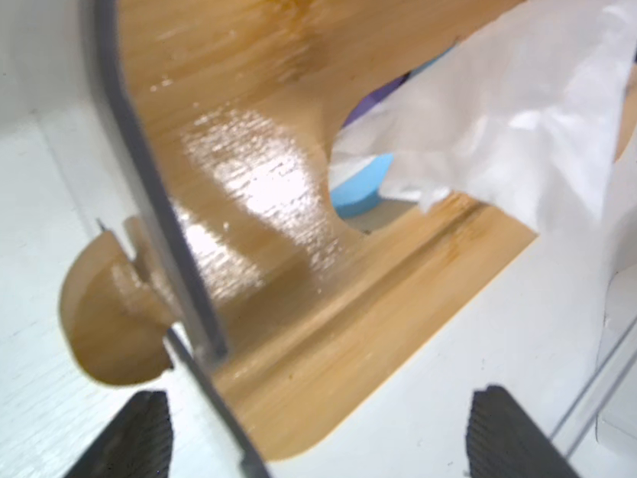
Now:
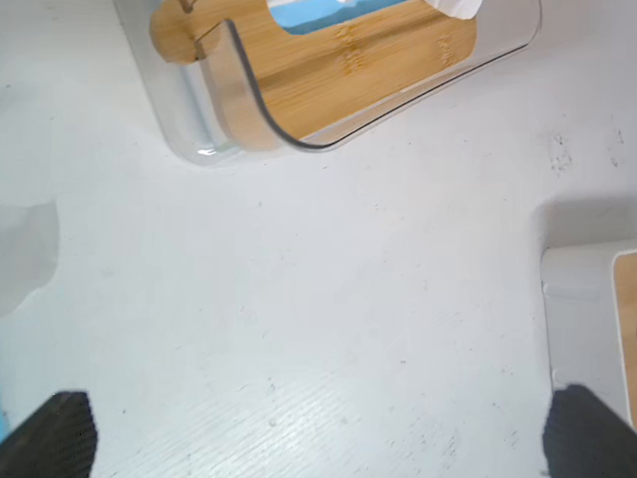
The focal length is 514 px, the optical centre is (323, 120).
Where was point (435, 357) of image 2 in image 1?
hidden
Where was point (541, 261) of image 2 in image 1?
[610, 287]
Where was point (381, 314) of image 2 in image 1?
[428, 418]
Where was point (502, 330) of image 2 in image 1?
[556, 383]
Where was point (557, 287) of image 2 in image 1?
[623, 326]
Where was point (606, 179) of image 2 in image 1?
out of view
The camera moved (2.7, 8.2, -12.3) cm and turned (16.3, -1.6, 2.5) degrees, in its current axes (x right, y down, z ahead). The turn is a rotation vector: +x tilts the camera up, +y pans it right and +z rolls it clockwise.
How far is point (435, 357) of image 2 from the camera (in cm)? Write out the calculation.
Same point in image 1: hidden, so can't triangulate
Depth ≈ 34.0 cm
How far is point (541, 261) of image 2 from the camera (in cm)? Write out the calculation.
Same point in image 1: (610, 287)
Lens distortion: small, but non-square pixels can throw off triangulation
Depth ≈ 41.8 cm
